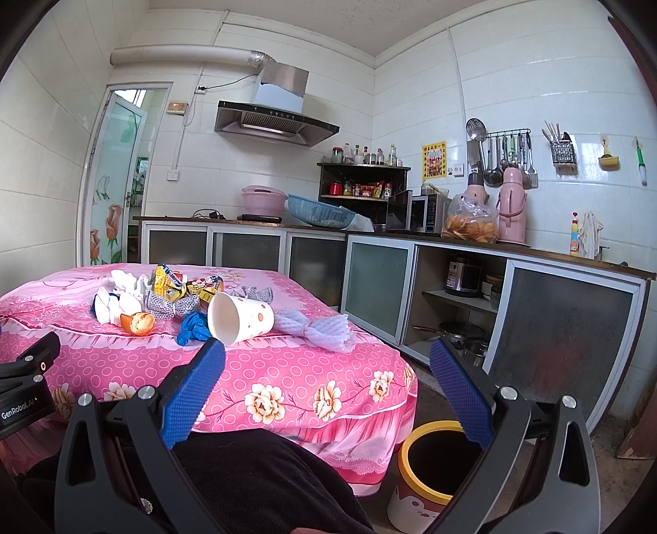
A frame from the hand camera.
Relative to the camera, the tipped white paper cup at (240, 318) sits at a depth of 0.30 m.
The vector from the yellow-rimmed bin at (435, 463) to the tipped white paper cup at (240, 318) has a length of 0.67 m.
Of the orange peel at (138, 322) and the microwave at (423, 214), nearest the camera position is the orange peel.
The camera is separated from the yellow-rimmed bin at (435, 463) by 0.50 m.
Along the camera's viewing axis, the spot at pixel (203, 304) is 0.42 m out.
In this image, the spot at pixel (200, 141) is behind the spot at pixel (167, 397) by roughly 1.61 m.
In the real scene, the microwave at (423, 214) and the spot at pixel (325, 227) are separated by 0.67 m, point to point.
